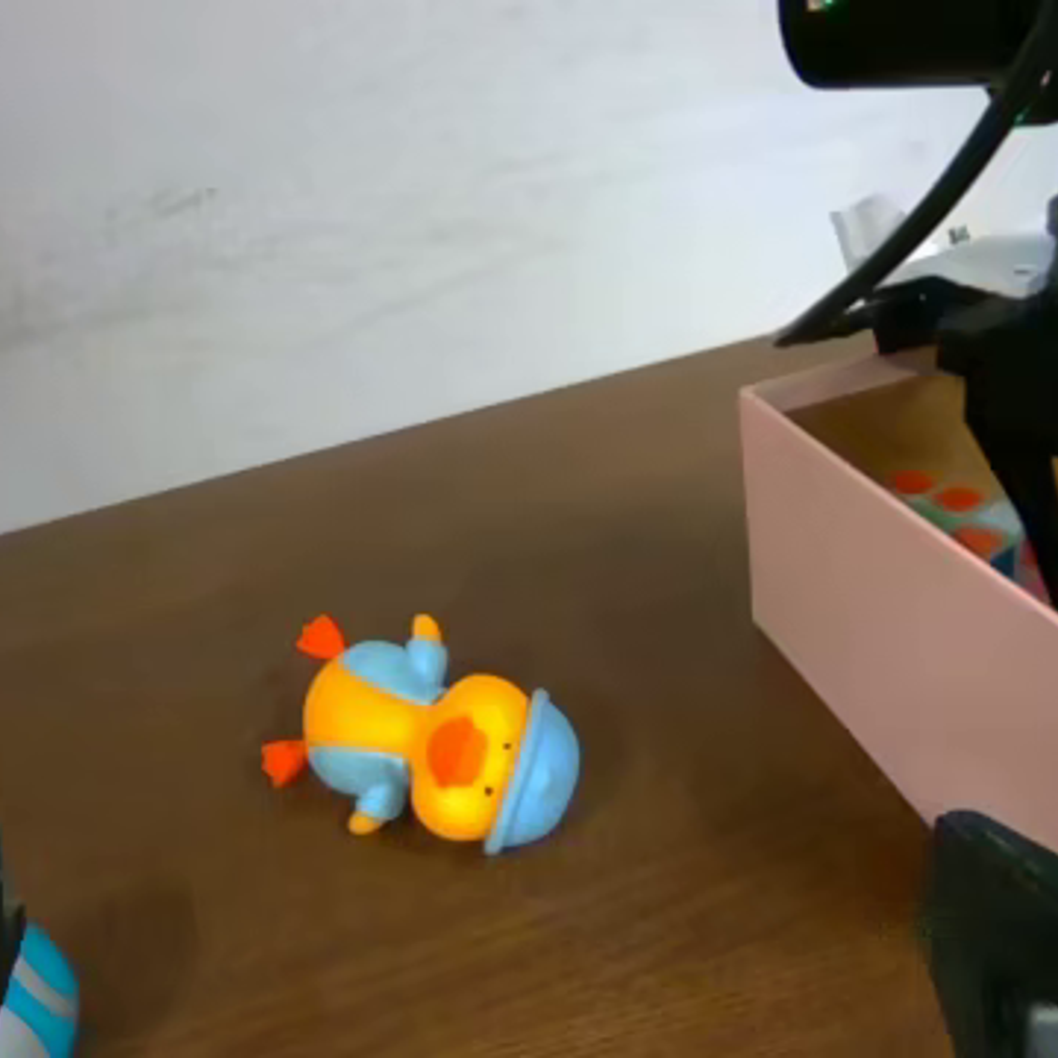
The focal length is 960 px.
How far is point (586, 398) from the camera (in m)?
0.614
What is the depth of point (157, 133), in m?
0.522
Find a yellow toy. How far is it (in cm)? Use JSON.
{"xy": [462, 747], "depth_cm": 29.1}
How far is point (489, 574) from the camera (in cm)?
45.7
